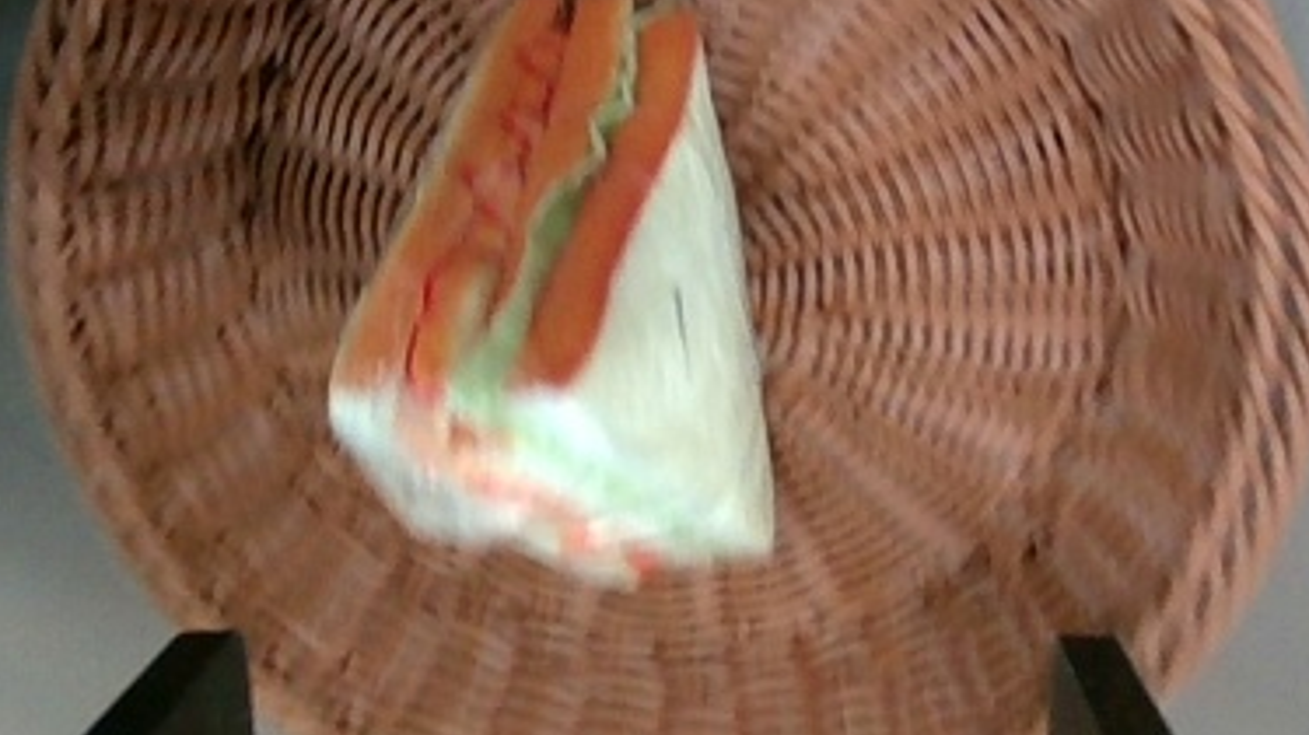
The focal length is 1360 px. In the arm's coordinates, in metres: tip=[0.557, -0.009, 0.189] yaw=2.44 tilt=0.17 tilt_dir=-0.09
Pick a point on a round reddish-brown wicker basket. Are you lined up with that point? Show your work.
Round reddish-brown wicker basket: at (1006, 89)
Where the gripper would land: (803, 257)
Gap right in the image ≈ 0.047 m
Gap up in the image ≈ 0.041 m
Image right, in the arm's axes = (cos(yaw), sin(yaw)) = (cos(2.44), sin(2.44)) = (-0.764, 0.645)
Image up, in the arm's axes = (-sin(yaw), cos(yaw)) = (-0.645, -0.764)
Move = gap right × image right + gap up × image up = 0.047 × (-0.764, 0.645) + 0.041 × (-0.645, -0.764) = (-0.062, -0.001) m
Target = tip + move = (0.557, -0.009) + (-0.062, -0.001) = (0.495, -0.010) m
Distance to move = √((-0.062)² + (-0.001)²) = 0.062 m
Lined up (within 0.02 m)? 0.062 ≥ 0.02, so no
